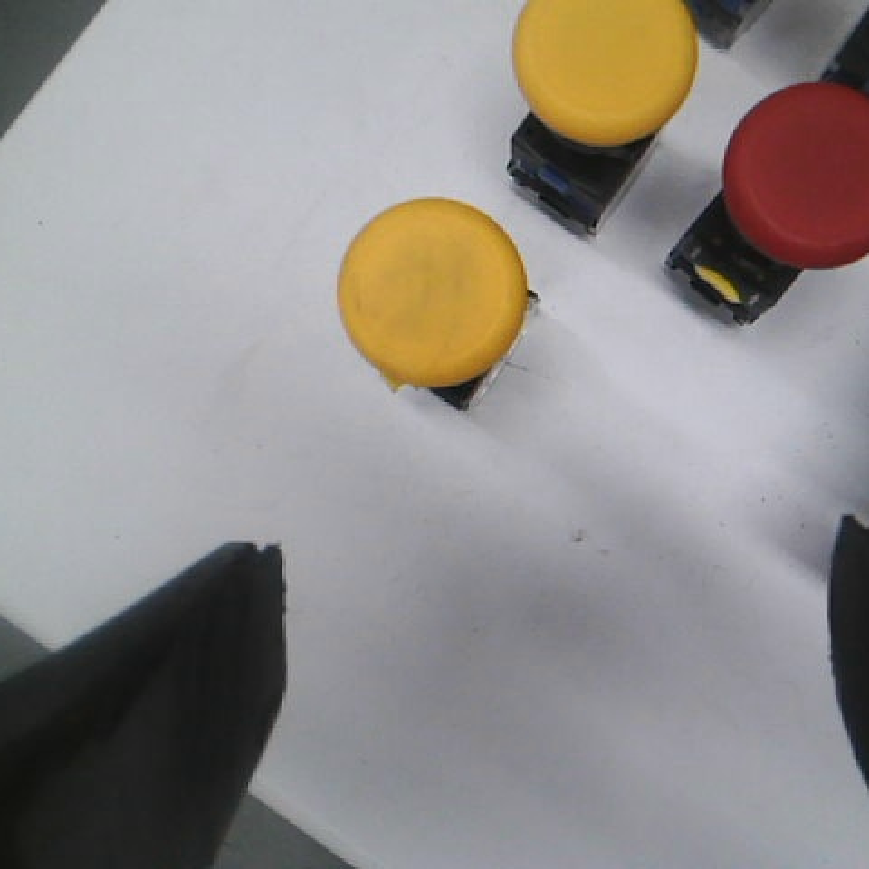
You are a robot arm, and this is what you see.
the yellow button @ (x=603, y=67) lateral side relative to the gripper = right
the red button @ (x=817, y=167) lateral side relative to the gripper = right
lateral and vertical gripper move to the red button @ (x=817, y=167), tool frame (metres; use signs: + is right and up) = (0.05, 0.05)
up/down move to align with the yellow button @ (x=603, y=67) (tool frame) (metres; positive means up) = 0.07
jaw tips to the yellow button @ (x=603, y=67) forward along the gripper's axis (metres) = 0.10
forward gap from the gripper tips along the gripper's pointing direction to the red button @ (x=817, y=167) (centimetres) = 9
